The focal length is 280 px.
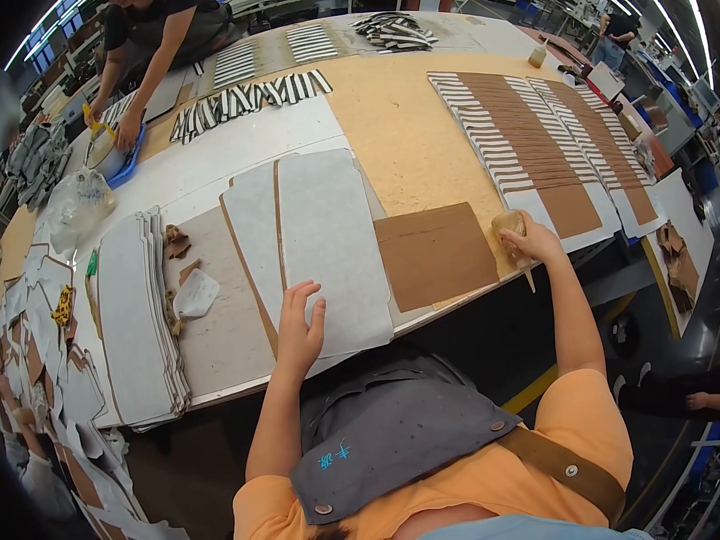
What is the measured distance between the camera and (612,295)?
87.7 cm

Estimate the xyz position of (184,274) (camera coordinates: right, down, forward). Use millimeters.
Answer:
(-349, 12, 470)

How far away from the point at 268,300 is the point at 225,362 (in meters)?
0.141

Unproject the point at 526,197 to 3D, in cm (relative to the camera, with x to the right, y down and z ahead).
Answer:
(37.9, -16.6, 53.9)

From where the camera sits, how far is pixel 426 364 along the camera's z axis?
1.699 ft

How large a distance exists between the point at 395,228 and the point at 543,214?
354mm

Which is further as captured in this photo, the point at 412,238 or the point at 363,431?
the point at 412,238

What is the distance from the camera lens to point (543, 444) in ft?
0.553

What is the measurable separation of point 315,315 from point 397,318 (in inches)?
5.98

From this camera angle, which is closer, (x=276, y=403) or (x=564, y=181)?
(x=276, y=403)

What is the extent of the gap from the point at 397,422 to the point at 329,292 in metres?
0.255

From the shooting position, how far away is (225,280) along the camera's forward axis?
1.587ft

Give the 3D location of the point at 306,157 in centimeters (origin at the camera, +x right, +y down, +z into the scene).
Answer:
(-12.0, -24.3, 56.4)

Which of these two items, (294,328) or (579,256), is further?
(579,256)

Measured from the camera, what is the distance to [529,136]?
600 millimetres

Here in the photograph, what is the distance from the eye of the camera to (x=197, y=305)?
0.455 m

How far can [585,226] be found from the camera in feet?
1.693

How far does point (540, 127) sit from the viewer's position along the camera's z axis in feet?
2.029

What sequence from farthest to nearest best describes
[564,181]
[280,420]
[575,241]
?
1. [564,181]
2. [575,241]
3. [280,420]

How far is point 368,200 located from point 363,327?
24.6 cm

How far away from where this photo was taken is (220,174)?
0.558 meters

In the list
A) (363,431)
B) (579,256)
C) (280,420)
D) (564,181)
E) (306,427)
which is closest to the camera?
(363,431)

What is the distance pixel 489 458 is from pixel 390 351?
1.334 feet
